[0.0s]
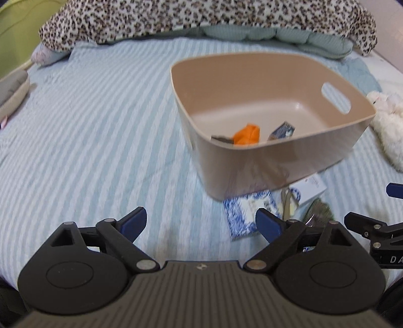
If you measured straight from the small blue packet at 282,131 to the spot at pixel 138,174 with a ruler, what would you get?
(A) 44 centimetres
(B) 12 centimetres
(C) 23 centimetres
C
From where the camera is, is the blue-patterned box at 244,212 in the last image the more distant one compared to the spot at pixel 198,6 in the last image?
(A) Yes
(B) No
B
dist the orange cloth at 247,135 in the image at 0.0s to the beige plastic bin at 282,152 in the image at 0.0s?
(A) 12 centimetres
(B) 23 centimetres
A
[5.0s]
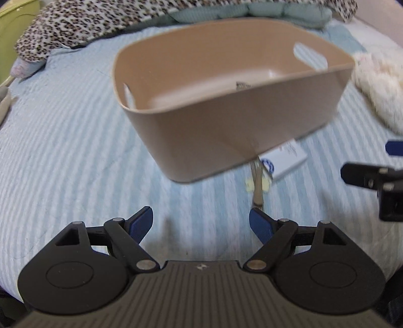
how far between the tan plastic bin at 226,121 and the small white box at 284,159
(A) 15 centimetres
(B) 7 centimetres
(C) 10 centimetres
C
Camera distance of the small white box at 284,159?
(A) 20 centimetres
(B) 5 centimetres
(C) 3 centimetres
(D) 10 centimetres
A
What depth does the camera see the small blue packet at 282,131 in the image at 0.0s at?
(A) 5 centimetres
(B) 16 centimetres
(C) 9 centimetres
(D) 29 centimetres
D
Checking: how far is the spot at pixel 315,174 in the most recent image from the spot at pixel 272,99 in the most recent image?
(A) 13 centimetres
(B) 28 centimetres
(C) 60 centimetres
A
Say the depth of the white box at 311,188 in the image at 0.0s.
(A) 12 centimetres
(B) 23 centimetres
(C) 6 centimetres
B
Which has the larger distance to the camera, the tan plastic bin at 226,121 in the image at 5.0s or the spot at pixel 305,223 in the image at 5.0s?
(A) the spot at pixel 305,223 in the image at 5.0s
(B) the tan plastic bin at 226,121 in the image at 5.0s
A
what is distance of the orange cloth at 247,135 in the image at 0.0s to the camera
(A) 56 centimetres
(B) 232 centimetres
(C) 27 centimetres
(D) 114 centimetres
C
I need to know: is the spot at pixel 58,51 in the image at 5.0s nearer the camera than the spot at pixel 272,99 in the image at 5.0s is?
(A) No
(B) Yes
A
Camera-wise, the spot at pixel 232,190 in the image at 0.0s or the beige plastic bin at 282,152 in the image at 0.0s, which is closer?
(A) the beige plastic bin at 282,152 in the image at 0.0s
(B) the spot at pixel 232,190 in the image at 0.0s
A
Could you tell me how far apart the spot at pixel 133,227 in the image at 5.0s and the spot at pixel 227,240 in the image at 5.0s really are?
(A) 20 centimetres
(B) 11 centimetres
B
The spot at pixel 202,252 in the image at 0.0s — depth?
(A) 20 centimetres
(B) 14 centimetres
A
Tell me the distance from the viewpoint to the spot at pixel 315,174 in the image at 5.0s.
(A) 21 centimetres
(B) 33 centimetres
A
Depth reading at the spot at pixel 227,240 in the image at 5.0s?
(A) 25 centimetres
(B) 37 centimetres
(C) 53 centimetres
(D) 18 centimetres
D
